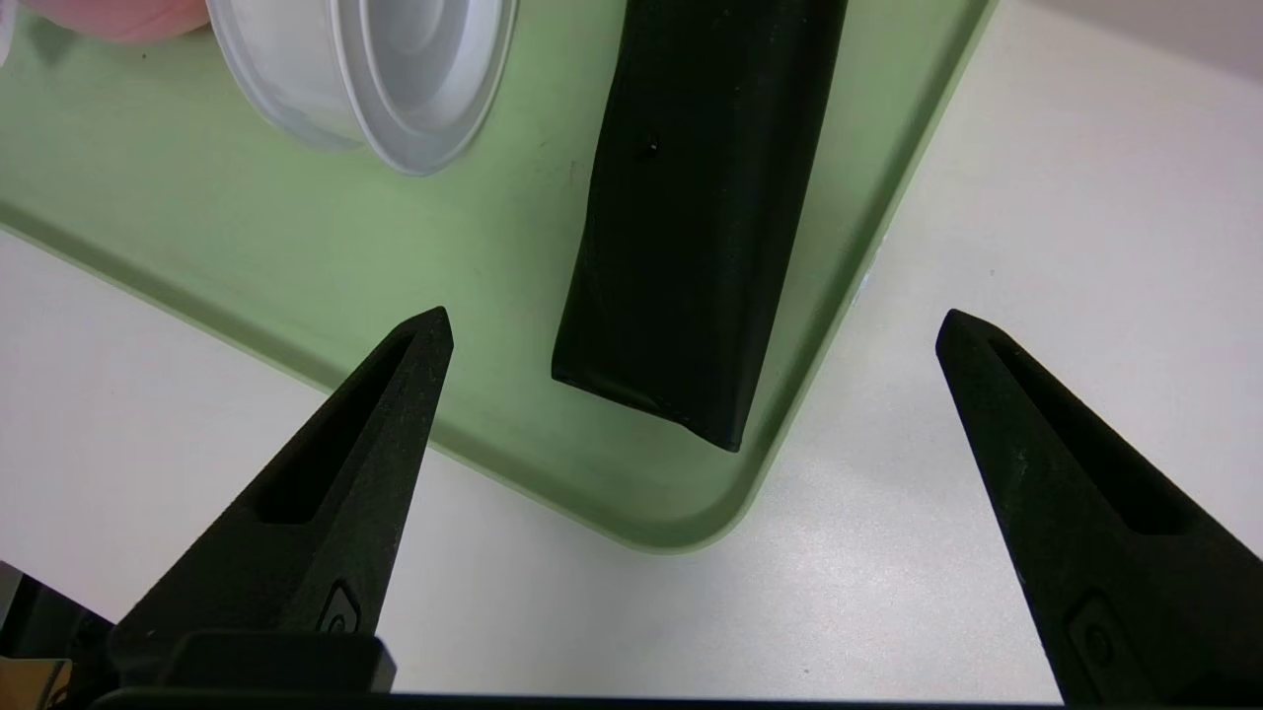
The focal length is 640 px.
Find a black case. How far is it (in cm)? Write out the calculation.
Position in the image: (725, 60)
Edge pixels: (591, 183), (796, 227)
Size in pixels = sqrt((796 - 591)^2 + (227 - 183)^2) = 210 px
Real size: about 6.6 cm
Distance = focal length * real size / size in pixels = 640 * 6.6 / 210 = 20.1 cm
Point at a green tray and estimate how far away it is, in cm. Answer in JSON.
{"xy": [291, 245], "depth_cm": 25.1}
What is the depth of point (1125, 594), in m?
0.07
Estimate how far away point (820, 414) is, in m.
0.23
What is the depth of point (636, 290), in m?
0.20
